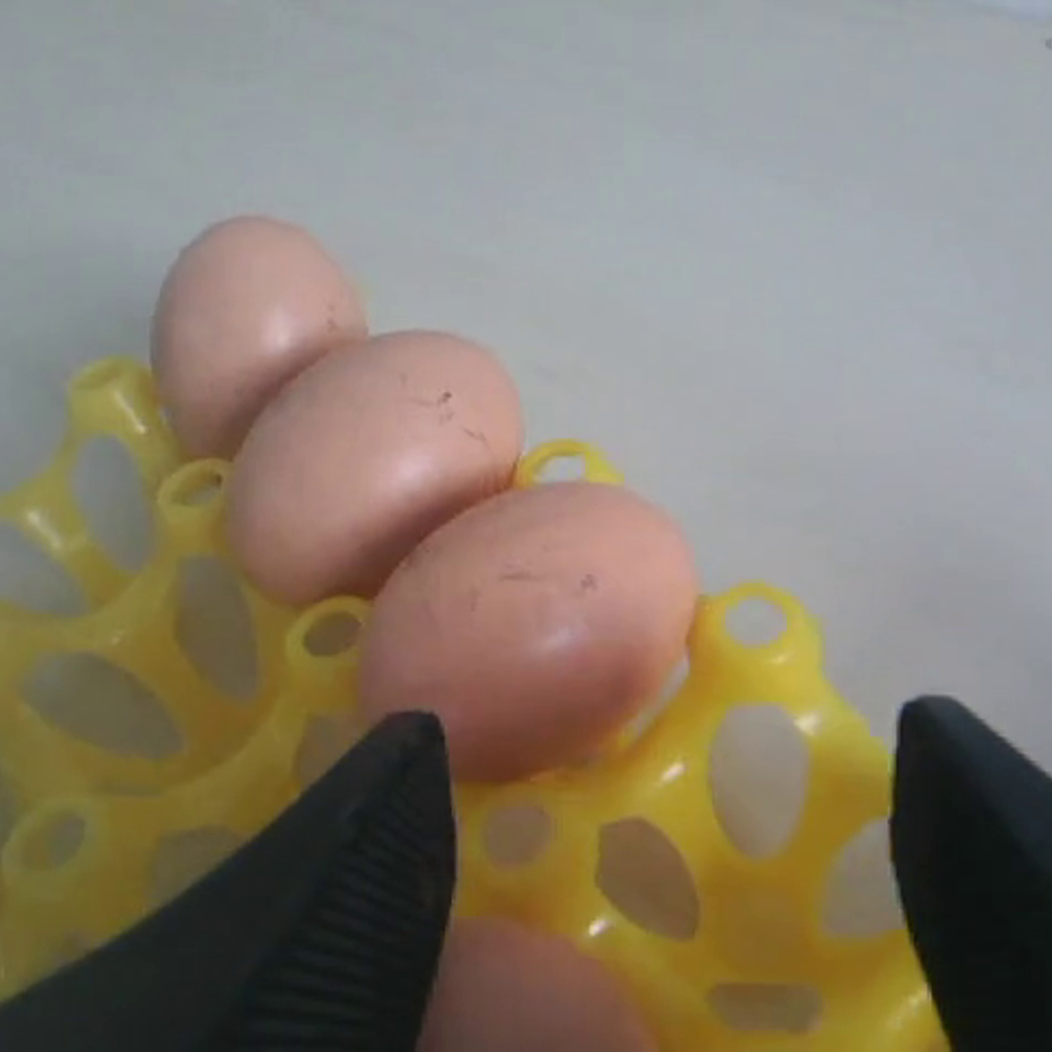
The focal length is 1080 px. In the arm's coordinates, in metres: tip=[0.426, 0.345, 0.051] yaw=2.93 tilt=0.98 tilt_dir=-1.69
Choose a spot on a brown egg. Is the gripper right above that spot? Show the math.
Brown egg: pixel (399, 428)
Where the gripper would land: (696, 893)
Offset right in the image: about -0.045 m
Offset up in the image: about 0.066 m
Image right, in the arm's axes = (cos(yaw), sin(yaw)) = (cos(2.93), sin(2.93)) = (-0.978, 0.210)
Image up, in the arm's axes = (-sin(yaw), cos(yaw)) = (-0.210, -0.978)
Move = offset right * image right + offset up * image up = -0.045 * (-0.978, 0.210) + 0.066 * (-0.210, -0.978) = (0.030, -0.074) m
Goal = tip + move = (0.426, 0.345) + (0.030, -0.074) = (0.456, 0.271) m
Length of the move = sqrt(0.030^2 + (-0.074)^2) = 0.080 m
Lined up (within 0.02 m)? 0.080 >= 0.02, so no
